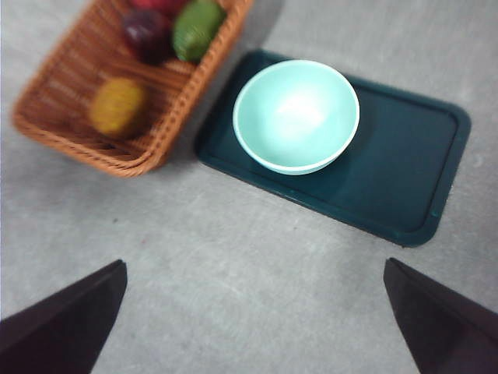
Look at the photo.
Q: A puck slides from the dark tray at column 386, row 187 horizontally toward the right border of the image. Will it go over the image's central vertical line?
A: no
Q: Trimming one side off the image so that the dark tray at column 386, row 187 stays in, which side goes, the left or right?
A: left
